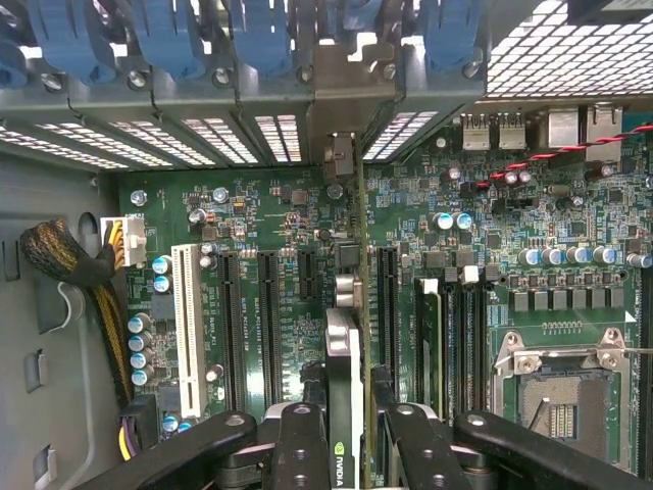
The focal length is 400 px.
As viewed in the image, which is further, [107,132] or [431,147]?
[431,147]

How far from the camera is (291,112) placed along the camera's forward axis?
0.357 ft

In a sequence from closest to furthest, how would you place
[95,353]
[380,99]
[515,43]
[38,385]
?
[380,99] → [515,43] → [38,385] → [95,353]

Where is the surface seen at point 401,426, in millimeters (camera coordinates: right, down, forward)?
(19, 43, 98)

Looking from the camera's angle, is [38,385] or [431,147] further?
[431,147]

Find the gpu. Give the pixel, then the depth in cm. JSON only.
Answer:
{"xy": [345, 337], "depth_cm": 13.7}

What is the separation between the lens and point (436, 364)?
20.6 centimetres

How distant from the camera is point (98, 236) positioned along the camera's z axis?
0.19m

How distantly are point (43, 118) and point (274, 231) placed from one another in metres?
0.12

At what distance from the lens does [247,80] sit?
0.10 metres

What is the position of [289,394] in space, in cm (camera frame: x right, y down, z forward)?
(-1.9, 7.6, 21.2)

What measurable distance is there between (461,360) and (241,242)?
0.431 ft

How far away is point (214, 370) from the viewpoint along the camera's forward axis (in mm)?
205

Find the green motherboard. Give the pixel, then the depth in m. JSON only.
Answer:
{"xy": [275, 214], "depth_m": 0.207}

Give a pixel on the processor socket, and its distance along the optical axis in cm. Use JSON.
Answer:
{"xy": [561, 388], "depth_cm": 21.5}

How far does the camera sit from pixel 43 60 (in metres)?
0.09

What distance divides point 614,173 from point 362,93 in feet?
0.61

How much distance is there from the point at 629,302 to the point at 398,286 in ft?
0.42

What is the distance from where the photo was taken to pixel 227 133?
129 mm

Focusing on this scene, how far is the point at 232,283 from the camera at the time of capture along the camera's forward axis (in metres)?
0.20
